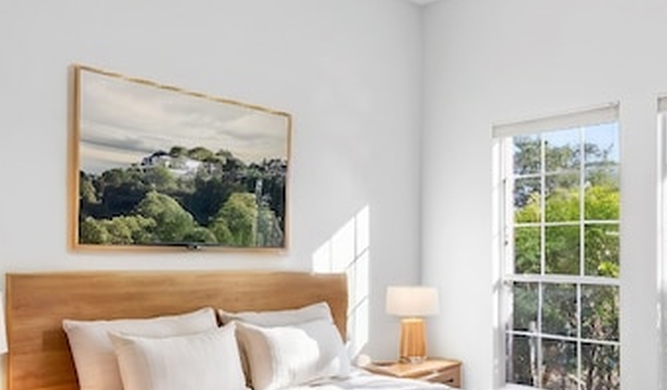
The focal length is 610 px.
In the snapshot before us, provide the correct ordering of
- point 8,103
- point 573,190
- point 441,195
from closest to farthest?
point 8,103 → point 573,190 → point 441,195

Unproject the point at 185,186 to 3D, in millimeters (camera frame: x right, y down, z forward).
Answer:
(-751, -33, 3435)

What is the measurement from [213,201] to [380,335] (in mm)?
1549

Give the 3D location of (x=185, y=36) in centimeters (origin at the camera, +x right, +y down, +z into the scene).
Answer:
(-75, -82, 352)

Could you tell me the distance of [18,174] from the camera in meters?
3.00

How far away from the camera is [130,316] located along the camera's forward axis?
3.16 metres

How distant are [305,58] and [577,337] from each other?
2.47 metres

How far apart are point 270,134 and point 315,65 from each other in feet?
2.00

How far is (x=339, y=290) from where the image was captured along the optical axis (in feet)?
13.0

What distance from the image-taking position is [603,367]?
348cm

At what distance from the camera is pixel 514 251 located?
4.06m

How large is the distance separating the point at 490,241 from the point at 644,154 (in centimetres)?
120

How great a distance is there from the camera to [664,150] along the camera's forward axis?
10.6ft

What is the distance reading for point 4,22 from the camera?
301cm

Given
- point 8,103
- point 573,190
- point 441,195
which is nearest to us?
point 8,103

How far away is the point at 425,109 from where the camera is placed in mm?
4659

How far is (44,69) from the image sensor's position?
309cm

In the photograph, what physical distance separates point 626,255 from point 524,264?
2.65ft

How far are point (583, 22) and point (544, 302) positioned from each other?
1787mm

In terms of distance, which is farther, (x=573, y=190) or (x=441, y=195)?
(x=441, y=195)

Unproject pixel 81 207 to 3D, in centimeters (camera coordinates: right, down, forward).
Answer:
(-115, 8, 313)

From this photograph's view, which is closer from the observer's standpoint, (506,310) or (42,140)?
(42,140)
